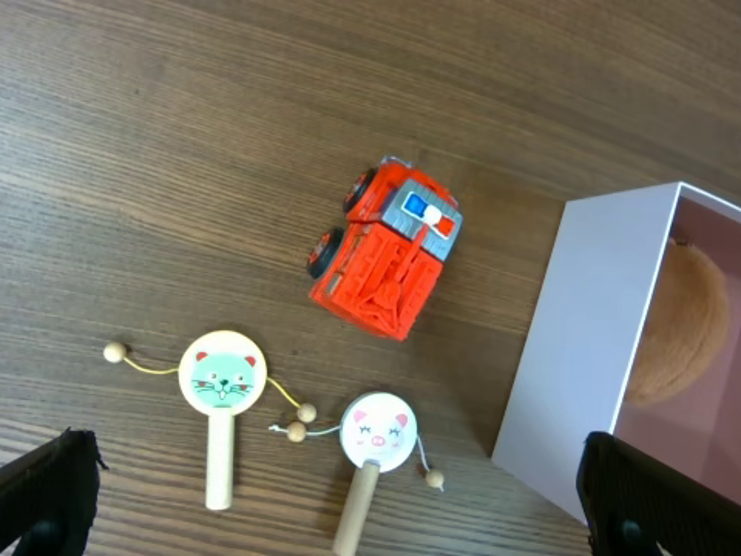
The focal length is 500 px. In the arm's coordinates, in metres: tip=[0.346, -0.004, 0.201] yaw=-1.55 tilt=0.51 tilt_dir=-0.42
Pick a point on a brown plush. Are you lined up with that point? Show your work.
Brown plush: at (686, 326)
Spot straight below the gripper: (255, 333)
Error right in the picture ≈ 0.245 m
Error up in the picture ≈ 0.009 m
Picture right, in the arm's axes = (cos(yaw), sin(yaw)) = (cos(-1.55), sin(-1.55)) = (0.021, -1.000)
Picture up, in the arm's axes = (-sin(yaw), cos(yaw)) = (1.000, 0.021)
Move = error right * picture right + error up * picture up = 0.245 * (0.021, -1.000) + 0.009 * (1.000, 0.021) = (0.014, -0.245) m
Goal = tip + move = (0.346, -0.004) + (0.014, -0.245) = (0.360, -0.249) m
Distance to move = sqrt(0.014^2 + (-0.245)^2) = 0.245 m
Lined up (within 0.02 m)? 0.245 >= 0.02, so no
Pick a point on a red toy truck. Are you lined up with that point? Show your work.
Red toy truck: at (374, 263)
Spot straight below the gripper: (255, 333)
Error right in the picture ≈ 0.053 m
Error up in the picture ≈ 0.042 m
Picture right, in the arm's axes = (cos(yaw), sin(yaw)) = (cos(-1.55), sin(-1.55)) = (0.021, -1.000)
Picture up, in the arm's axes = (-sin(yaw), cos(yaw)) = (1.000, 0.021)
Move = error right * picture right + error up * picture up = 0.053 * (0.021, -1.000) + 0.042 * (1.000, 0.021) = (0.043, -0.052) m
Goal = tip + move = (0.346, -0.004) + (0.043, -0.052) = (0.389, -0.056) m
Distance to move = sqrt(0.043^2 + (-0.052)^2) = 0.067 m
Lined up (within 0.02 m)? 0.067 >= 0.02, so no
